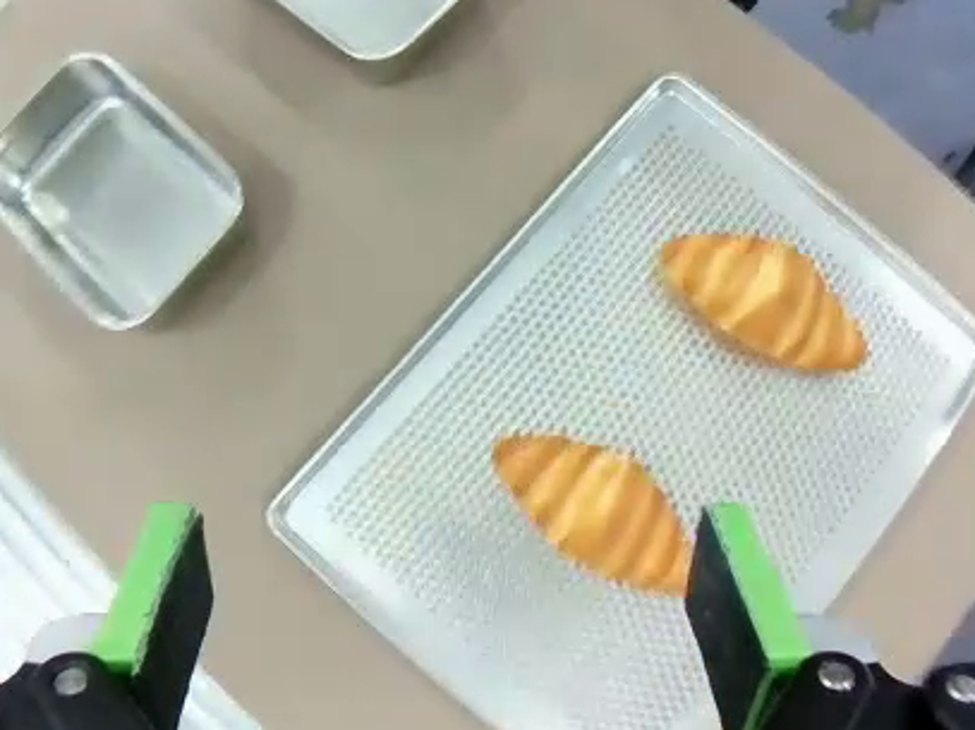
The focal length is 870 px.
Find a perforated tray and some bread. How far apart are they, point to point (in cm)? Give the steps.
Perforated tray: pixel (566, 338), depth ≈ 54.5 cm
Bread: pixel (753, 288), depth ≈ 49.9 cm
Gap across the image ≈ 11.3 cm
Depth gap = 54.5 − 49.9 = 4.6 cm
Total distance = √(gap across the image² + depth gap²) = √(11.3² + 4.6²) = 12.2 cm
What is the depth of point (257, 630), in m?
0.510
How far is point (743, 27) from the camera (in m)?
0.595
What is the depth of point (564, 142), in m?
0.579
